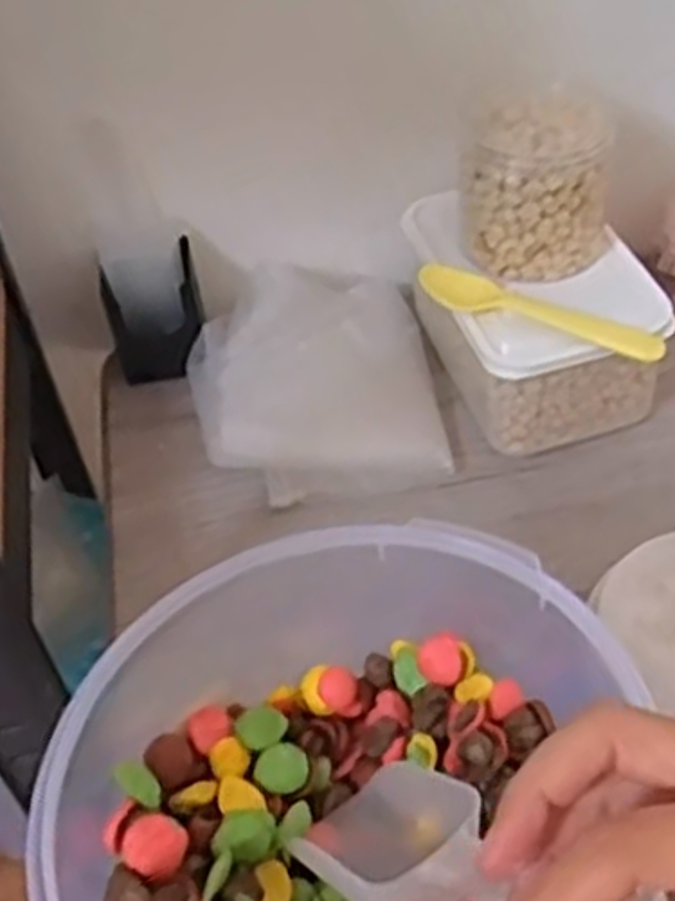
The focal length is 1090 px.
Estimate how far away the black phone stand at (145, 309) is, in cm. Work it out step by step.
Opposite edges: (145, 247), (173, 379)
True size across the line of sight ~ 9.2 cm
Apparent size = sqrt((173 - 145)**2 + (379 - 247)**2) = 135 px
Distance = focal length * true size / apparent size = 1090 * 9.2 / 135 = 74.3 cm
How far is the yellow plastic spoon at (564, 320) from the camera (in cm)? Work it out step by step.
Opposite edges: (418, 279), (667, 348)
True size across the line of sight ~ 15.7 cm
Apparent size = sqrt((667 - 418)**2 + (348 - 279)**2) = 258 px
Distance = focal length * true size / apparent size = 1090 * 15.7 / 258 = 66.3 cm
